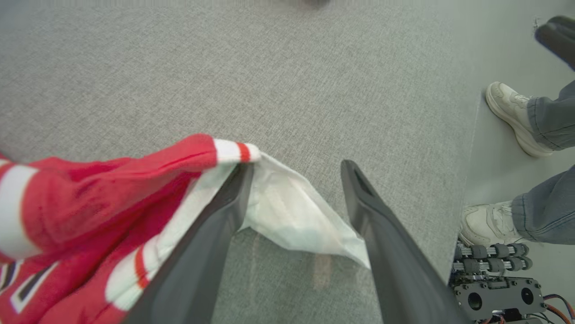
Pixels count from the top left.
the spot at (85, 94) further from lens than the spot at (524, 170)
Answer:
no
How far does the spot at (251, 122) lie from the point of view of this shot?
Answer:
approx. 15.8cm
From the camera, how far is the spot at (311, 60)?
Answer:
approx. 19.6cm
